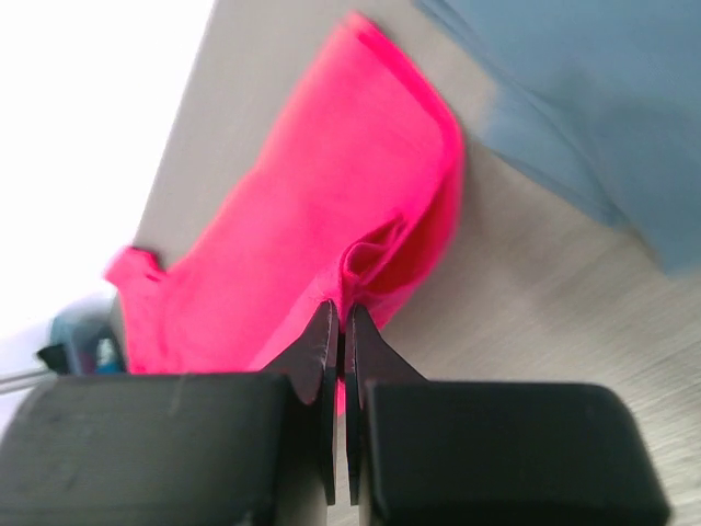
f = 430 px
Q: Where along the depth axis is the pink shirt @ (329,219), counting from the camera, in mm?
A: Looks like 326 mm.
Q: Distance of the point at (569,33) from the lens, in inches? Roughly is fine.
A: Close to 7 in.
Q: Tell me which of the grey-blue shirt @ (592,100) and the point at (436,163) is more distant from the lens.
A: The point at (436,163) is more distant.
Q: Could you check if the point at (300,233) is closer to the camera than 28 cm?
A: no
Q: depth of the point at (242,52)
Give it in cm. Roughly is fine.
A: It's roughly 39 cm from the lens.
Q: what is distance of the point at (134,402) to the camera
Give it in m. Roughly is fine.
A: About 0.03 m from the camera.
